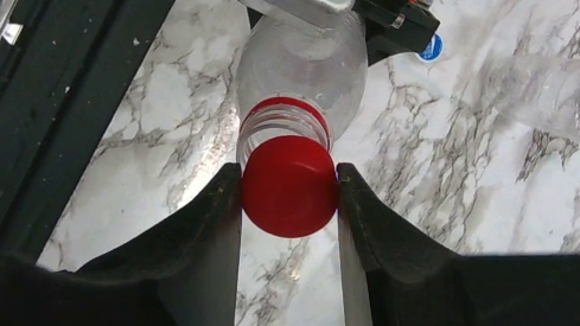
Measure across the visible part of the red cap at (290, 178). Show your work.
Real span ≈ 3.2 cm
Edges: (290, 136), (290, 237)
Span in pixels = 237 - 136 = 101 px
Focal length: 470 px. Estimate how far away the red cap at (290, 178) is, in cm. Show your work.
Depth = focal length · real span / span in pixels = 470 · 3.2 / 101 = 14.9 cm
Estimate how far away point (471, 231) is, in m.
0.481
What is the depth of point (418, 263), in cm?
7.2
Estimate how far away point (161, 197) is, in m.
0.397
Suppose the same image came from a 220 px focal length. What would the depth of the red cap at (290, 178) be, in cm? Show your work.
Depth = focal length · real span / span in pixels = 220 · 3.2 / 101 = 7.0 cm
